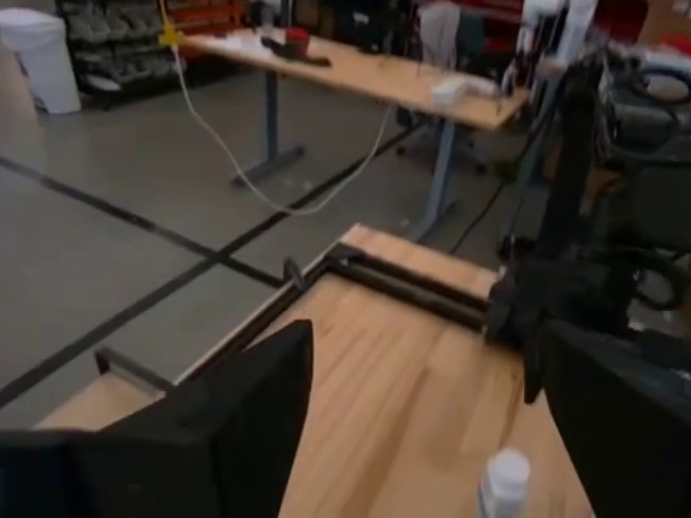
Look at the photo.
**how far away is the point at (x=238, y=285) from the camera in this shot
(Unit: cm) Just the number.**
214.1

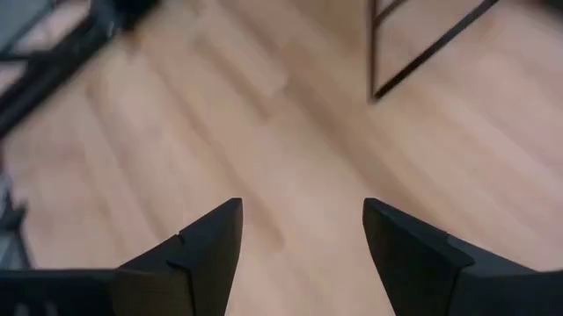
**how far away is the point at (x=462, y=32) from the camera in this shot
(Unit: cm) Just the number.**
33.8

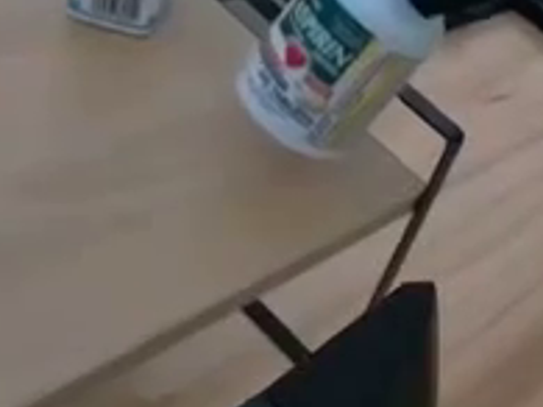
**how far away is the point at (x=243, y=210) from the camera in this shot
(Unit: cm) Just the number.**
34.8

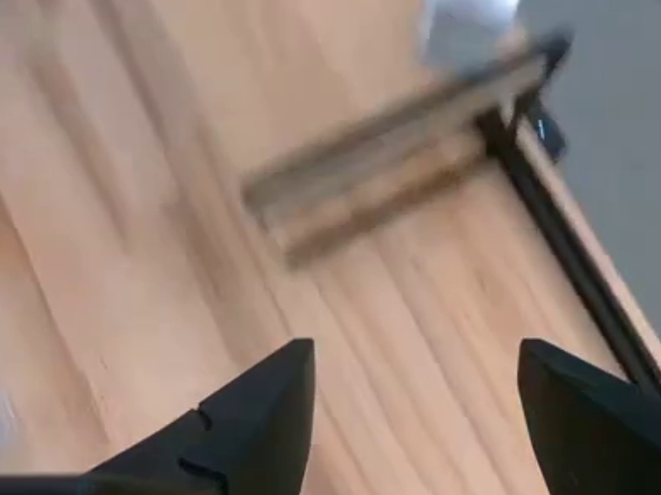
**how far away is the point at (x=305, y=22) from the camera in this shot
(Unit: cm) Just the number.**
34.9

